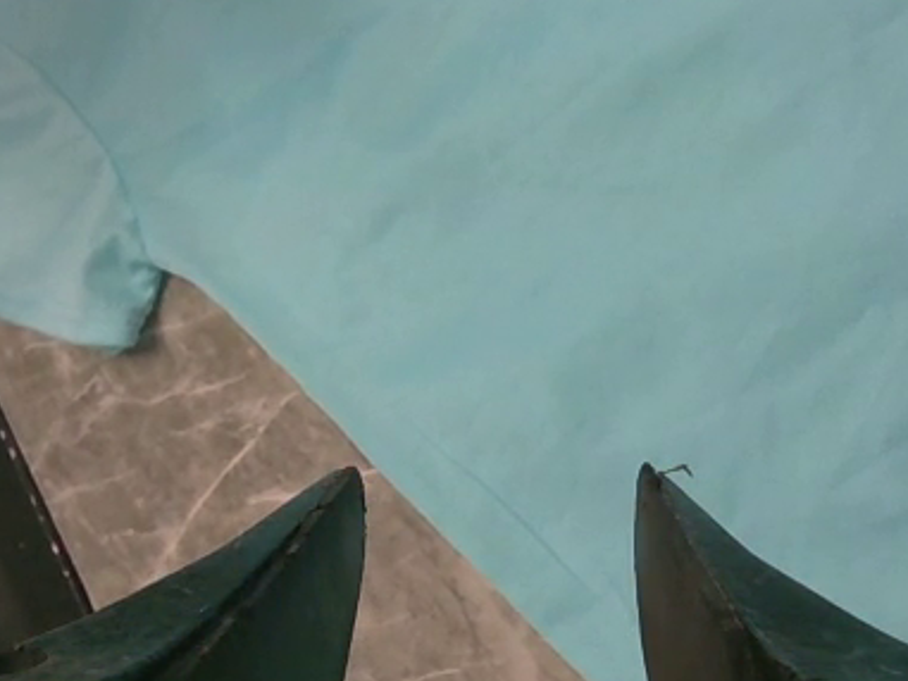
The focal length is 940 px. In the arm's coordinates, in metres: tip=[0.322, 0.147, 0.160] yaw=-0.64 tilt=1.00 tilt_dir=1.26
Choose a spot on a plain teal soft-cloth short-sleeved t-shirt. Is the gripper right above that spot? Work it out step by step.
Plain teal soft-cloth short-sleeved t-shirt: pixel (809, 158)
Spot straight below the gripper: (737, 459)
Error right in the image ≈ 0.023 m
Error up in the image ≈ 0.088 m
Image right, in the arm's axes = (cos(yaw), sin(yaw)) = (cos(-0.64), sin(-0.64)) = (0.802, -0.597)
Image up, in the arm's axes = (-sin(yaw), cos(yaw)) = (0.597, 0.802)
Move = error right × image right + error up × image up = 0.023 × (0.802, -0.597) + 0.088 × (0.597, 0.802) = (0.071, 0.057) m
Goal = tip + move = (0.322, 0.147) + (0.071, 0.057) = (0.393, 0.204) m
Distance to move = √(0.071² + 0.057²) = 0.091 m
Lined up (within 0.02 m)? 0.091 ≥ 0.02, so no
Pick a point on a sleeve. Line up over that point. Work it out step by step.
Sleeve: pixel (25, 229)
Spot straight below the gripper: (737, 459)
Error right in the image ≈ -0.319 m
Error up in the image ≈ 0.099 m
Image right, in the arm's axes = (cos(yaw), sin(yaw)) = (cos(-0.64), sin(-0.64)) = (0.802, -0.597)
Image up, in the arm's axes = (-sin(yaw), cos(yaw)) = (0.597, 0.802)
Move = error right × image right + error up × image up = -0.319 × (0.802, -0.597) + 0.099 × (0.597, 0.802) = (-0.197, 0.270) m
Goal = tip + move = (0.322, 0.147) + (-0.197, 0.270) = (0.125, 0.417) m
Distance to move = √((-0.197)² + 0.270²) = 0.334 m
Lined up already (within 0.02 m)? 0.334 ≥ 0.02, so no
